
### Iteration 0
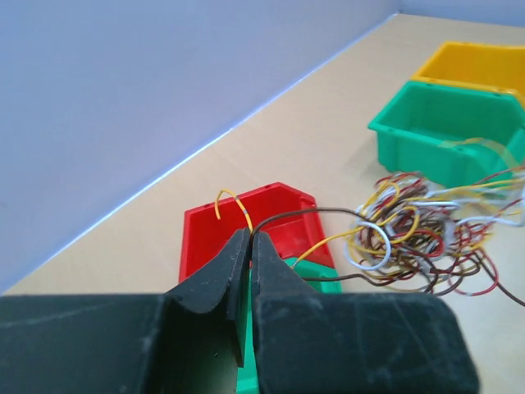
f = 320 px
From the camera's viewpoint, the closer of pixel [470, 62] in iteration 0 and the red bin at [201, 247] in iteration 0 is the red bin at [201, 247] in iteration 0.

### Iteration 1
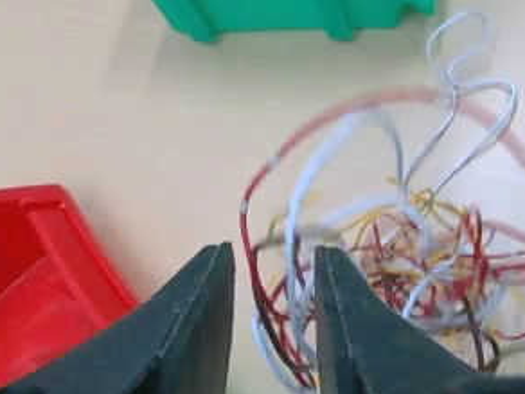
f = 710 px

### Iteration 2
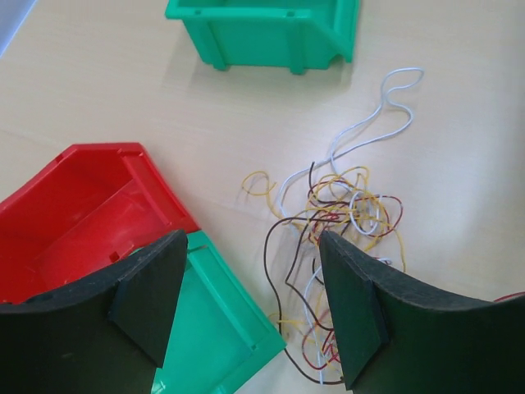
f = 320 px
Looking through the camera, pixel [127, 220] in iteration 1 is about 41.5 cm away.

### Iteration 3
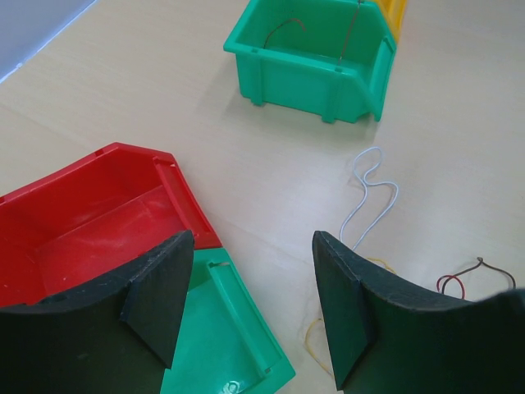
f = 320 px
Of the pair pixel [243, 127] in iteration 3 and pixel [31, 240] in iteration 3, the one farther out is pixel [243, 127] in iteration 3.
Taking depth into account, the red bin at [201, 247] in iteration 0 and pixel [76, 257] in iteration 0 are 28.6 cm apart.
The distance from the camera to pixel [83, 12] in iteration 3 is 49.5 cm.
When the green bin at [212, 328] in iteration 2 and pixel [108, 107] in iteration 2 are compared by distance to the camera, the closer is the green bin at [212, 328] in iteration 2.
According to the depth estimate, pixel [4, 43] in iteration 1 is 51.1 cm from the camera.
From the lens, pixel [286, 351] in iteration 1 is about 34.8 cm away.
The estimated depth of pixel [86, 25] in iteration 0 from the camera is 45.3 cm.
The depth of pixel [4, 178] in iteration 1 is 45.9 cm.
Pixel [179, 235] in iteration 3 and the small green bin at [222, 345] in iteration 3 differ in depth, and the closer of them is pixel [179, 235] in iteration 3.
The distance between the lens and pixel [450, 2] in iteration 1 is 39.9 cm.
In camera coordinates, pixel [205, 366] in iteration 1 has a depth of 11.6 cm.
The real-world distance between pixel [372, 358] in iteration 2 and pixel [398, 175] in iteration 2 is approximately 24.9 cm.
